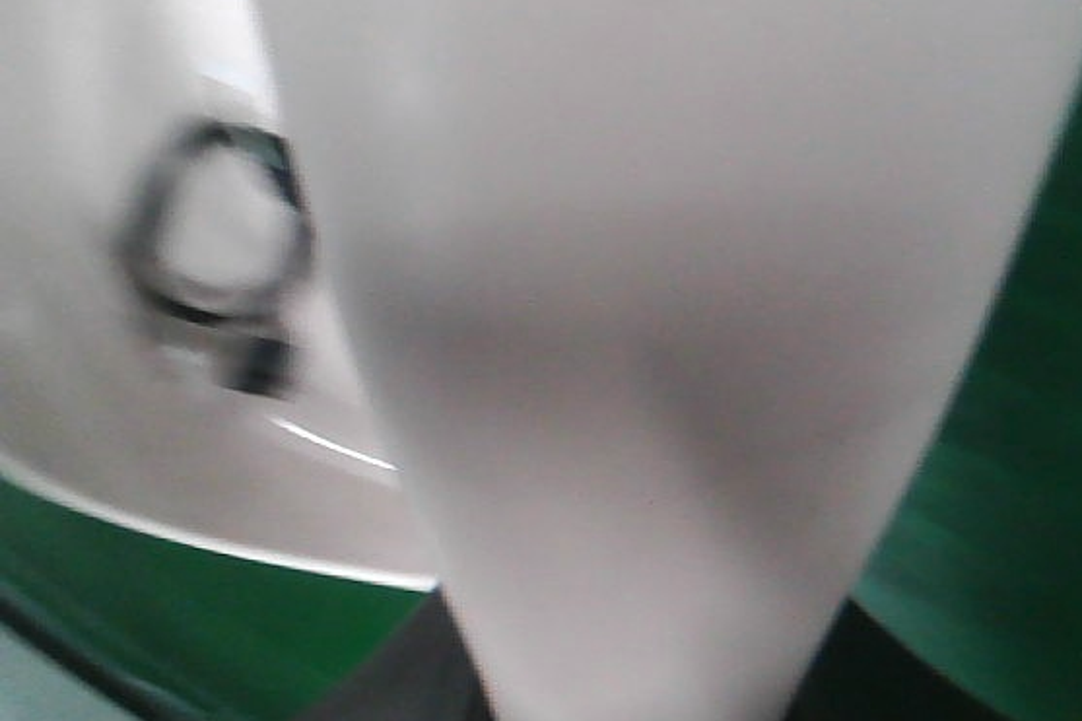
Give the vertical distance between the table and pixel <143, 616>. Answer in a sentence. Measured up from the table, pixel <143, 616> is at 0.0cm.
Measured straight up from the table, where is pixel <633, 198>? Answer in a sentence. Pixel <633, 198> is 16.7cm above the table.
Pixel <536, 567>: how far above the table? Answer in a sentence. Pixel <536, 567> is 17.0cm above the table.
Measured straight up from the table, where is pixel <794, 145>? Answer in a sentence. Measured up from the table, pixel <794, 145> is at 16.2cm.
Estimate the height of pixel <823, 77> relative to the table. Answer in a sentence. Measured up from the table, pixel <823, 77> is at 16.4cm.
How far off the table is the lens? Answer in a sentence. The camera is 23.5cm above the table.
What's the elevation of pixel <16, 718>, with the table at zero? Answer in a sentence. Pixel <16, 718> is 3.2cm above the table.
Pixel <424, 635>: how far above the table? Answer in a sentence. Pixel <424, 635> is 15.9cm above the table.
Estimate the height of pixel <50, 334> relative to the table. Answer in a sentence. Measured up from the table, pixel <50, 334> is at 3.8cm.
